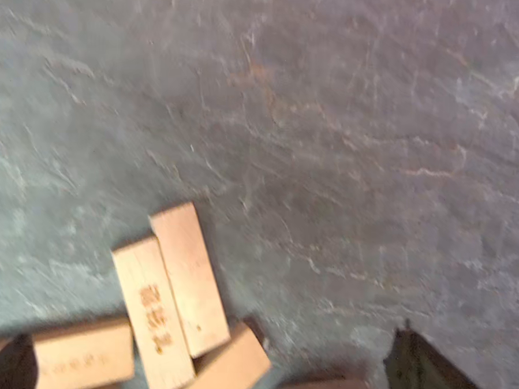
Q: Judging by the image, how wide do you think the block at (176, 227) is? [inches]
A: Around 1.0 in
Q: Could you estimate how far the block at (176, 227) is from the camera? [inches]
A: Around 8.6 in
